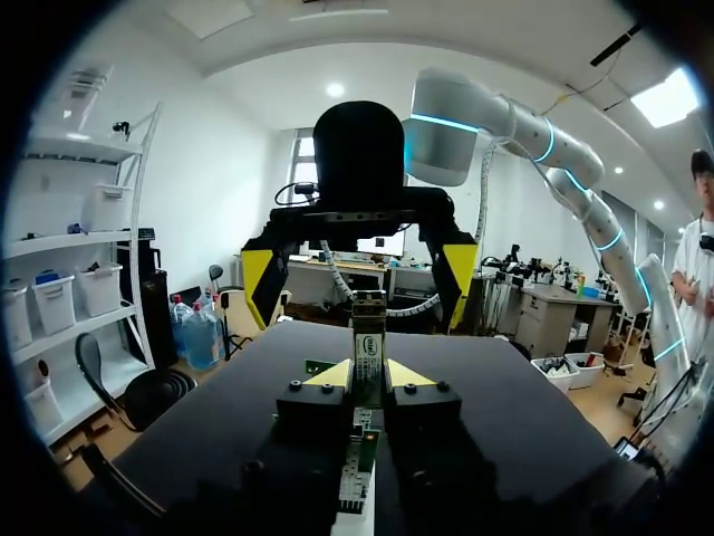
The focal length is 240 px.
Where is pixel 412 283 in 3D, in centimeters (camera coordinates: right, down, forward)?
(53.6, 12.0, 280.3)

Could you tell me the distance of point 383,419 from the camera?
0.986ft

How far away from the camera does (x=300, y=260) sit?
2.510 metres

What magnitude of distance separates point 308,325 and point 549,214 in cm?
335.0

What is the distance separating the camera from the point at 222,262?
236.3 cm

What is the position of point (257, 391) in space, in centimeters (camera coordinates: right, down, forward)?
(-18.3, 19.6, 32.2)

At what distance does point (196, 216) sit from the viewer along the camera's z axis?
1.857m

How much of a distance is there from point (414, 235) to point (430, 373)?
2.610m

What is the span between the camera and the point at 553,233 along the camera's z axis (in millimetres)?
2455

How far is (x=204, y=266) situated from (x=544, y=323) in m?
3.235

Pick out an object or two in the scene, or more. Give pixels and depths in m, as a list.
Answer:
- optical module (368, 340): 0.105 m

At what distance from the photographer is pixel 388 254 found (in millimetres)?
2756

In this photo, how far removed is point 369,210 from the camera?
0.170 metres

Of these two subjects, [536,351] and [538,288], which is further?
[538,288]

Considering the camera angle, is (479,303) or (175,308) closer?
(175,308)

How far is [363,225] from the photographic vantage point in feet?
0.567

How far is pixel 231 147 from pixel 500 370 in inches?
119.47

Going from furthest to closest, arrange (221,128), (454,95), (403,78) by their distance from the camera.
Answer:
(221,128)
(403,78)
(454,95)
